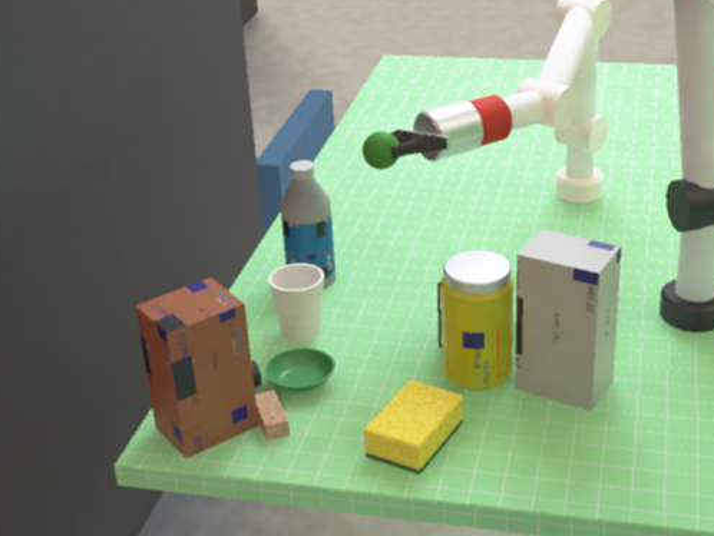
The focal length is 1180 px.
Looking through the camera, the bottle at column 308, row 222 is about 1.48 m away.
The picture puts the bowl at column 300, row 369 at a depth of 1.37 m.
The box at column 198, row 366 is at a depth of 1.20 m.
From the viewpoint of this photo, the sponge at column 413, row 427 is 1.21 m away.
